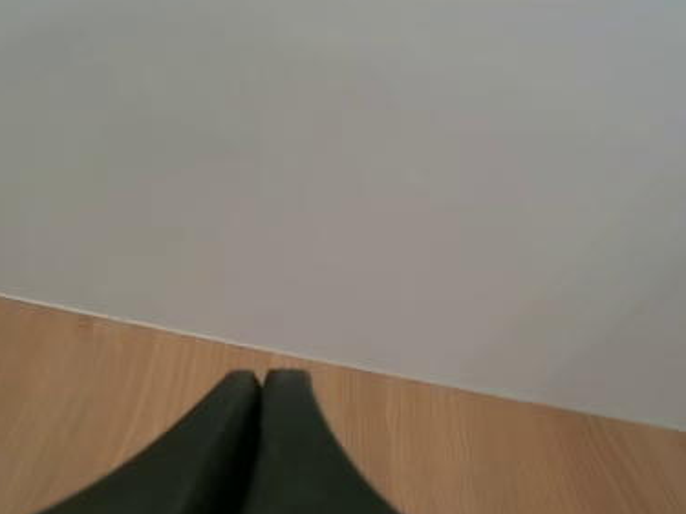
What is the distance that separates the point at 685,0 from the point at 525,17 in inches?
3.54

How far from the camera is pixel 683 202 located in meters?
0.454

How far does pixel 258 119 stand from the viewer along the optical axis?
42.4 cm

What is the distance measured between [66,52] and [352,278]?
229 millimetres

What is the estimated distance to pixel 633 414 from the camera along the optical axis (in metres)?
0.552

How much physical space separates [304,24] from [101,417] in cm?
26.1

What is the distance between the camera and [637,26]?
0.394 metres

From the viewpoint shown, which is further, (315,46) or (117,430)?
(117,430)

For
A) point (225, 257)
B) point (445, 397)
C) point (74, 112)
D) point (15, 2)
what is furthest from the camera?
point (445, 397)

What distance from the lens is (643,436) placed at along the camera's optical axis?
0.543 metres

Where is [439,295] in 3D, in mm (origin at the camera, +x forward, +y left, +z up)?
(493, -67, -26)

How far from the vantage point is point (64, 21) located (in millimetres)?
392

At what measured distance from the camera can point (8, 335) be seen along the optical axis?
1.536 ft

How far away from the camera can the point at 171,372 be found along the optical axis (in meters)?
0.478

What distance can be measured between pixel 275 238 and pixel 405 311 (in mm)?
106

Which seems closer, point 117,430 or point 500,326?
point 117,430

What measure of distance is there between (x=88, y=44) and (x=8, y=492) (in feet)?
0.810

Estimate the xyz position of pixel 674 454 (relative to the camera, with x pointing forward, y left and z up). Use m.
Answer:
(0.533, -0.246, -0.146)

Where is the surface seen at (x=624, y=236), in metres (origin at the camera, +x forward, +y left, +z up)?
(0.468, -0.186, 0.014)

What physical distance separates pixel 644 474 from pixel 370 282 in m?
0.237

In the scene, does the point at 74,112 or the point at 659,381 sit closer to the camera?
the point at 74,112

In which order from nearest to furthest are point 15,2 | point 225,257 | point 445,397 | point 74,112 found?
point 15,2 → point 74,112 → point 225,257 → point 445,397

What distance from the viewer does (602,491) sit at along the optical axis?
0.483 meters
